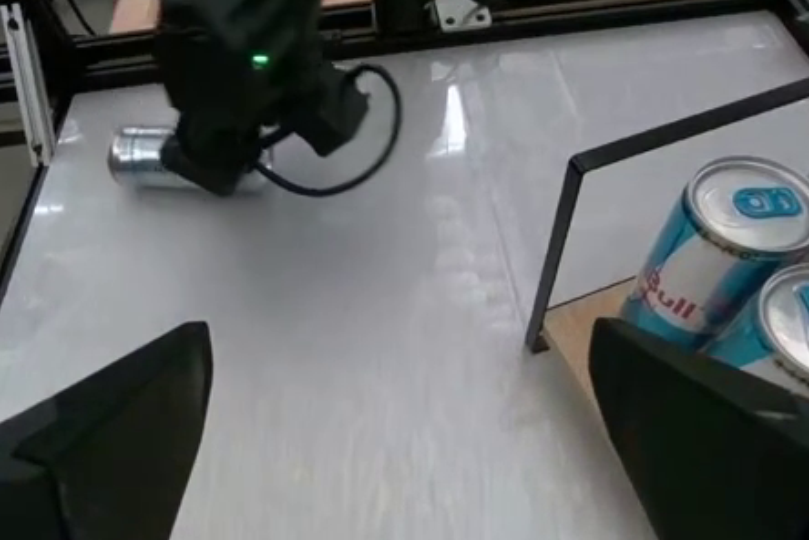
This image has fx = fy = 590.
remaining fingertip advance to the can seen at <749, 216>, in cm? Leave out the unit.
13.5
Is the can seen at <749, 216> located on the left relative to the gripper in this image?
nope
